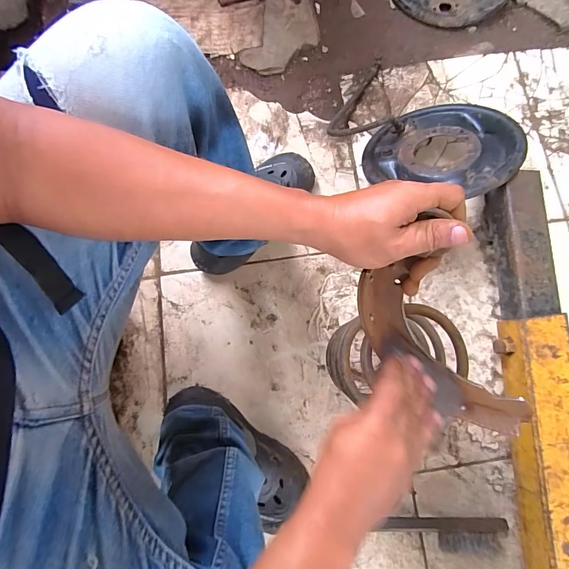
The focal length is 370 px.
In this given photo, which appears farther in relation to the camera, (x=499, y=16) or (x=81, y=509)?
(x=499, y=16)

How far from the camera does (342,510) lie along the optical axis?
0.975 feet

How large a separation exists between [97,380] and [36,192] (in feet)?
0.654

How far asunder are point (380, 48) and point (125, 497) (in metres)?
0.882

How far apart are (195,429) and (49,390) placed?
25.3 centimetres

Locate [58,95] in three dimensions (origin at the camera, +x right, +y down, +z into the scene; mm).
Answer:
(-165, -141, 276)

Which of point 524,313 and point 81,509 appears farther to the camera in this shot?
point 524,313

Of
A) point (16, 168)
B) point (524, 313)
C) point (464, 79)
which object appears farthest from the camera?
point (464, 79)

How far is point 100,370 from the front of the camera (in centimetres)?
38.4

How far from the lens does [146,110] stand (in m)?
0.288

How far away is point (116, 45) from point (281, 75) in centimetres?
59.7

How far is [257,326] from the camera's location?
0.705m

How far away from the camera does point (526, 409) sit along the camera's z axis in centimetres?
33.9

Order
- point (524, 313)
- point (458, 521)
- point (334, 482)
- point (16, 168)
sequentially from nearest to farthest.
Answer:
point (16, 168), point (334, 482), point (524, 313), point (458, 521)

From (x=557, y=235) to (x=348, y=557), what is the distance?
0.704m

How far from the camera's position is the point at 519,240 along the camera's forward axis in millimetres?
529

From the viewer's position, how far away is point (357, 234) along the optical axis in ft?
0.890

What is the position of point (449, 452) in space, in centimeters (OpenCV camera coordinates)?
(29.0, 28.4, 65.3)

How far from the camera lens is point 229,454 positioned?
0.509m

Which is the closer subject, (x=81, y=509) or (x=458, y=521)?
(x=81, y=509)

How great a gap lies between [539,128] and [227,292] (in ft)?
2.407

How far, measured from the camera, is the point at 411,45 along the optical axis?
2.472 feet

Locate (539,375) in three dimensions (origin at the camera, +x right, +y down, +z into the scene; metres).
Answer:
(0.355, 0.122, 0.503)
